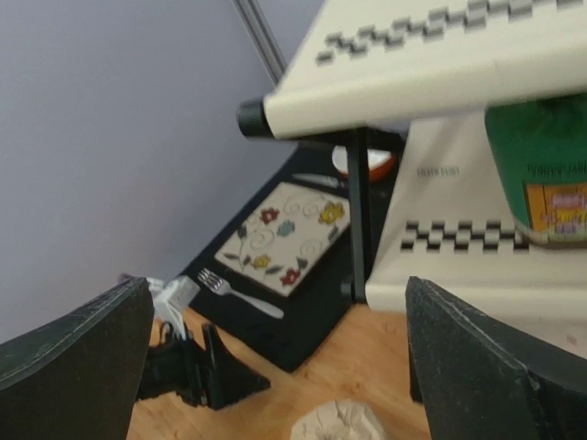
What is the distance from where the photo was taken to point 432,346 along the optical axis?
0.406 feet

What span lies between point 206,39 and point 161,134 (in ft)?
0.62

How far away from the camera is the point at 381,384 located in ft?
2.04

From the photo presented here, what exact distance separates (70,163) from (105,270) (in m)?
0.20

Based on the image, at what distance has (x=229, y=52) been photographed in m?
0.94

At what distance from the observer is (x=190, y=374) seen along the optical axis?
58.3 centimetres

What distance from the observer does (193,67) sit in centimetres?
89.0

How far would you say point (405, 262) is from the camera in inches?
17.59

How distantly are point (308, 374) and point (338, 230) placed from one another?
0.791 feet

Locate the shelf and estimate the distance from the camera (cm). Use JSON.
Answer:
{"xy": [491, 45], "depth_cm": 25.8}

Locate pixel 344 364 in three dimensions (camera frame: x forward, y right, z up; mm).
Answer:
(665, 68, -190)

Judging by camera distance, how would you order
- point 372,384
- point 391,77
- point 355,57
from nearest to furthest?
point 391,77 < point 355,57 < point 372,384

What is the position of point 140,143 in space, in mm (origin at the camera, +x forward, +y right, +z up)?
(851, -260, 130)

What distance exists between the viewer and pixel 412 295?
0.475 feet

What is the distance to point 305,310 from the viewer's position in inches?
29.01

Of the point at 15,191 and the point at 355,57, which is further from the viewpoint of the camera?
the point at 15,191

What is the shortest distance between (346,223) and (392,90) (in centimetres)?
54.3

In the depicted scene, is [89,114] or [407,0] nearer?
[407,0]
